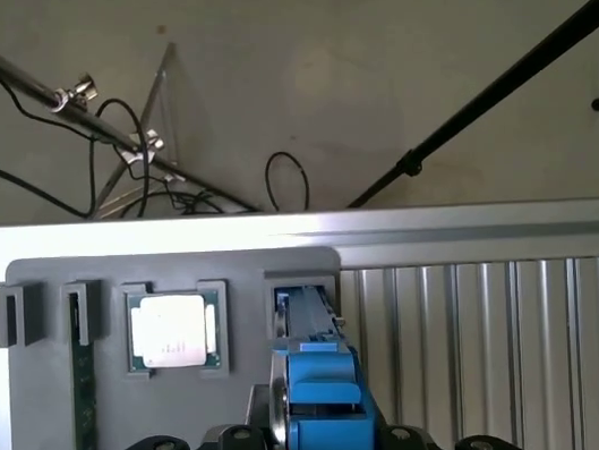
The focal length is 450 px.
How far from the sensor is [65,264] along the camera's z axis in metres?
0.27

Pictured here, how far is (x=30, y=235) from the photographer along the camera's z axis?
273 millimetres

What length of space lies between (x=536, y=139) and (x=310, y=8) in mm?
672

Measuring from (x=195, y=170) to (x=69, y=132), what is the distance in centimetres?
32.8

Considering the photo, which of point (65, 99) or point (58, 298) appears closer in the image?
point (58, 298)

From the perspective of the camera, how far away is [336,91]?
1.14 meters

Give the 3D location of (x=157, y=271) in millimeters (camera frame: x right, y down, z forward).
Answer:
(-88, 29, 273)

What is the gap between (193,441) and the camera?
27.4 cm

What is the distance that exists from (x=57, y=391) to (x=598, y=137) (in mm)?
1344

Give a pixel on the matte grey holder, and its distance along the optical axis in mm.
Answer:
(246,333), 277 mm

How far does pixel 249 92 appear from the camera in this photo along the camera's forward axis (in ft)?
3.68

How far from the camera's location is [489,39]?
1185 mm

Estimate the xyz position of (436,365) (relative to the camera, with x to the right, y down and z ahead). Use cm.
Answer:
(8.9, 9.2, 29.4)

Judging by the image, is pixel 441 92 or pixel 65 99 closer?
pixel 65 99

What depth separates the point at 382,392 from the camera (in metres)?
0.29

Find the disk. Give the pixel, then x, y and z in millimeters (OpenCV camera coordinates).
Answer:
[319, 389], at (5, 41, 111)

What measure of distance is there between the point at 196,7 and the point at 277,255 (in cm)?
104.6

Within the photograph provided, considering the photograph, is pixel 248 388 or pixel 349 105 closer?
pixel 248 388

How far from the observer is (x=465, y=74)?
1.18 meters

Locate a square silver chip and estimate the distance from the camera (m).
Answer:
[172, 331], 0.259 m
